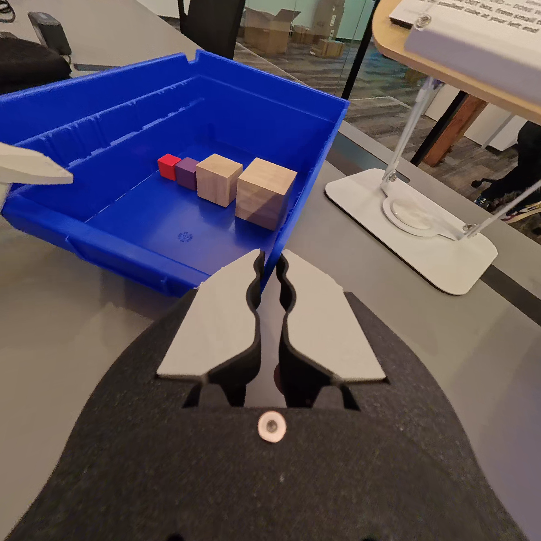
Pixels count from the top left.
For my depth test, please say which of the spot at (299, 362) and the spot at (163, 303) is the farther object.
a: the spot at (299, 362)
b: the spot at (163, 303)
b: the spot at (163, 303)
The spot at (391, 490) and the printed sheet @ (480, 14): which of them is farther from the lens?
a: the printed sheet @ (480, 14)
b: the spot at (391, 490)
a: the printed sheet @ (480, 14)
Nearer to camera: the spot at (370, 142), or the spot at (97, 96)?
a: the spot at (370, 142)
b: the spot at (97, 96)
b: the spot at (97, 96)
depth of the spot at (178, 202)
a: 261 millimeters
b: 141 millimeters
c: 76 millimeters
a: 261 millimeters
